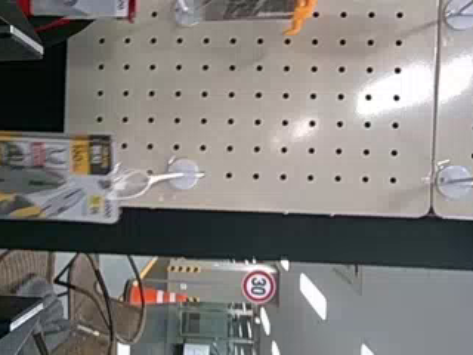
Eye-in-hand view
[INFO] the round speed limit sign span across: 0.47 m
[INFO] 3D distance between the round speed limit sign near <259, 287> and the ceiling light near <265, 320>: 0.45 m
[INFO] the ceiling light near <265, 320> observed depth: 4.49 m
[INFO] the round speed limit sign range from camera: 4.53 m
